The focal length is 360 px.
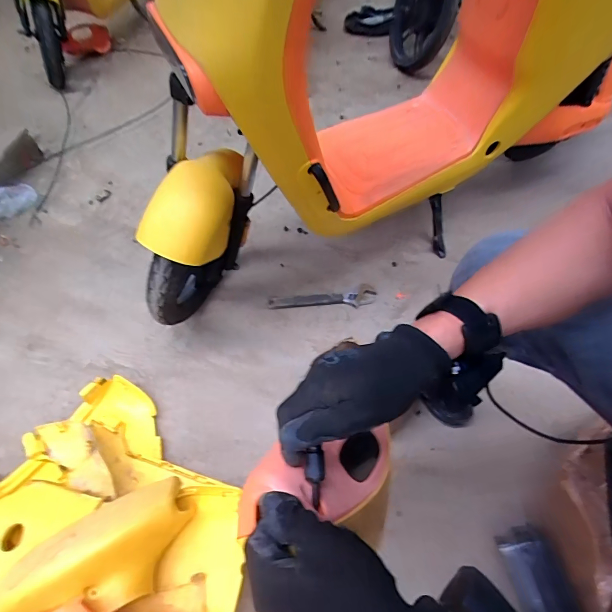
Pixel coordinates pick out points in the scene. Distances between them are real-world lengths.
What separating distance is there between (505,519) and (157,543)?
62.5cm

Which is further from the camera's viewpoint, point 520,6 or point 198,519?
point 520,6

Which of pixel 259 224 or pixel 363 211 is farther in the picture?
pixel 259 224

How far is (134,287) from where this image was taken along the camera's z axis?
3.637ft

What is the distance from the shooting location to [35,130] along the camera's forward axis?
194.8cm

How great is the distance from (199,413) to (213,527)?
29.5cm

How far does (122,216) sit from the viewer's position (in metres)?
1.345

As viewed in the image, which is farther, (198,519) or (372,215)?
(372,215)

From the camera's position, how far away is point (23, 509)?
64.3 cm

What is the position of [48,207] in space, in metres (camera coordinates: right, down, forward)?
(-0.956, -0.357, 1.405)

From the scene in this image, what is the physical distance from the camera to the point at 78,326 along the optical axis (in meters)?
1.052

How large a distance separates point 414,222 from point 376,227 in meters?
0.119

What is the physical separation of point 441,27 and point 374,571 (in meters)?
1.683

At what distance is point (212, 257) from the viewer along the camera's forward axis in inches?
29.91

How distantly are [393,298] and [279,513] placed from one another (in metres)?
0.796

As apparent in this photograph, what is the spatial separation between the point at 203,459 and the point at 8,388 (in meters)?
0.589

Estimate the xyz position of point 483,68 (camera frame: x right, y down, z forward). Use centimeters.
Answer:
(39.4, -52.2, 84.2)

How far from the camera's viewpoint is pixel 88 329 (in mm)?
1044

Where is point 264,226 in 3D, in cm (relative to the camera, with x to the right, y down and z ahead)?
(-14.4, -27.2, 130.9)

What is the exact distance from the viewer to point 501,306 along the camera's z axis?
30.1 cm

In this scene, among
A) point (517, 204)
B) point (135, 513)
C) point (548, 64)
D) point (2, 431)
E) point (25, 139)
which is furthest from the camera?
point (25, 139)

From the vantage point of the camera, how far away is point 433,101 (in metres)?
0.915

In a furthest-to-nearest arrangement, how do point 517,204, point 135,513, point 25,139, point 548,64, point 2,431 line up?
point 25,139 → point 517,204 → point 2,431 → point 548,64 → point 135,513
